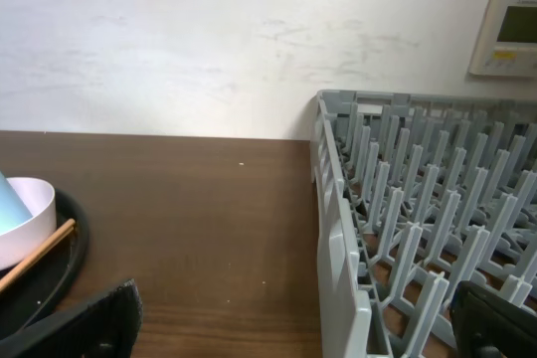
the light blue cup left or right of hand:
left
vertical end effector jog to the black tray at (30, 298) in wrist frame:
14.5 cm down
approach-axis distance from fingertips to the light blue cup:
19.0 cm
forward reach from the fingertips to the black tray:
14.0 cm
